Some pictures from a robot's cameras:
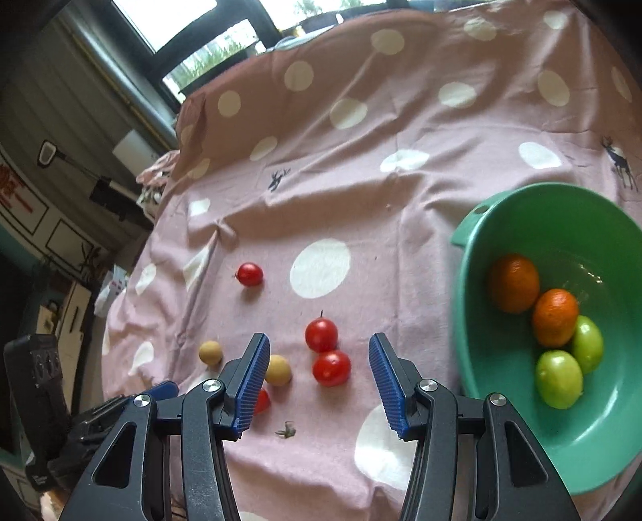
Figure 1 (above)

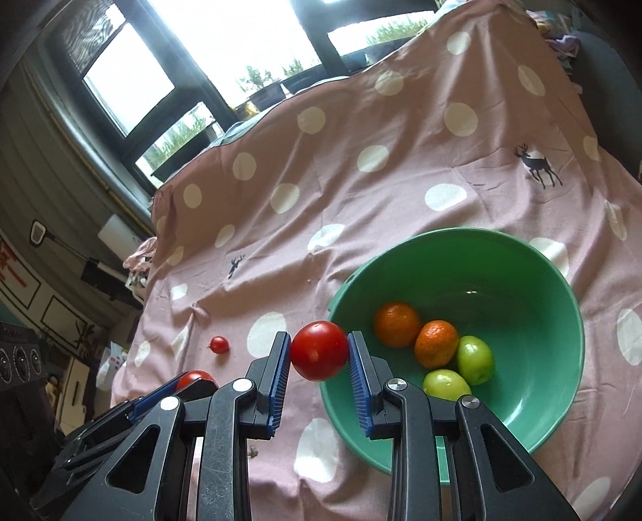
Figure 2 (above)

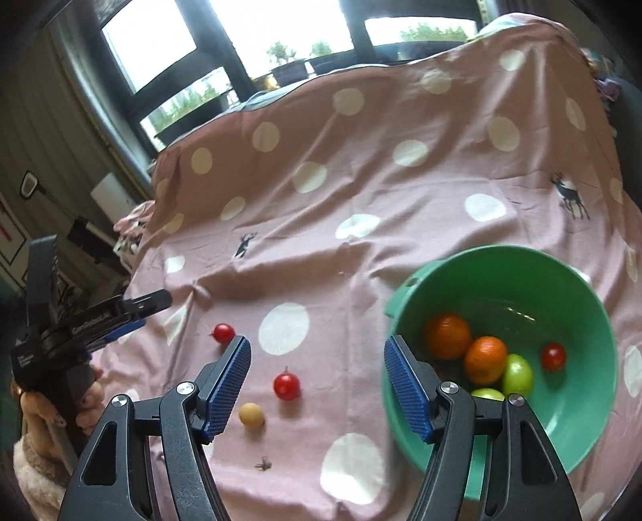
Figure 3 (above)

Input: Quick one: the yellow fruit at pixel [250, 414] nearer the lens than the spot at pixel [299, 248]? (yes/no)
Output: yes
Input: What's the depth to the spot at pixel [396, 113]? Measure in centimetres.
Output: 40 cm
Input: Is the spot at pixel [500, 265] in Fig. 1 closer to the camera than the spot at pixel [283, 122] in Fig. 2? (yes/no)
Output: yes
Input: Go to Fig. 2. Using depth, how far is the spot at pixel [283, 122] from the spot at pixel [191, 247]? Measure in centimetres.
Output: 42 cm
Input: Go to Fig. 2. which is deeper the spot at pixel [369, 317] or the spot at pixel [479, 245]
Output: the spot at pixel [369, 317]
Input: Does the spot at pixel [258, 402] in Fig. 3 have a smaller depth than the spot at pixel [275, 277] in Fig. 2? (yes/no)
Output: yes
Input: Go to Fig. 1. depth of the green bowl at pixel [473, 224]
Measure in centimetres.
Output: 13 cm
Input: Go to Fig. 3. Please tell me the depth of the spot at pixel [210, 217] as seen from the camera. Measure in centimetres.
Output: 54 cm
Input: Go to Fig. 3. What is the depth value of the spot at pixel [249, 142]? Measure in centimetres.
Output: 49 cm
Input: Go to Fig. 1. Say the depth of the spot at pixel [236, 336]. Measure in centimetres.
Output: 26 cm
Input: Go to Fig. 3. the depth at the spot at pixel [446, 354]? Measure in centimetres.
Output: 19 cm
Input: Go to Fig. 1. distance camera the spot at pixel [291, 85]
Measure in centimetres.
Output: 41 cm
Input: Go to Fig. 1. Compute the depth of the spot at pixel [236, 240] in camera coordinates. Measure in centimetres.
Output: 33 cm
